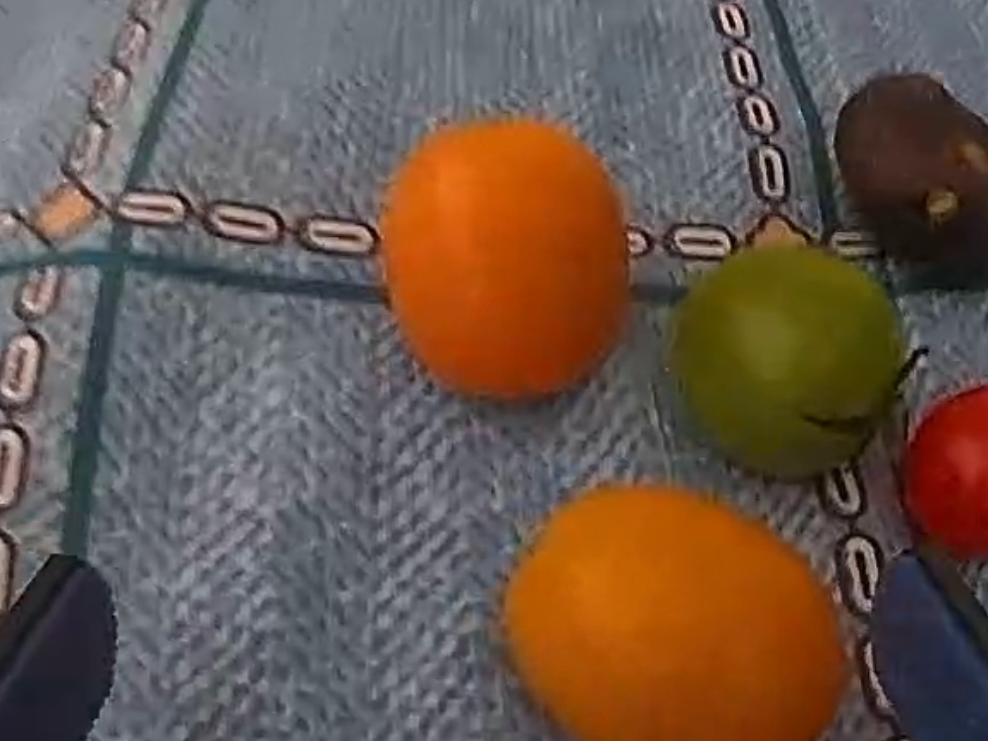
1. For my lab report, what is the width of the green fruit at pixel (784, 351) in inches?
1.3 inches
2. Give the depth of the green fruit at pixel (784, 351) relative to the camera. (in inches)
5.6 inches
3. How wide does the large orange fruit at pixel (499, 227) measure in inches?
1.4 inches
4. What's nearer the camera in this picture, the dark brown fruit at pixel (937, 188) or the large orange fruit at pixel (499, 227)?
The large orange fruit
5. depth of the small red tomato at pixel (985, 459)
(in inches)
5.5 inches
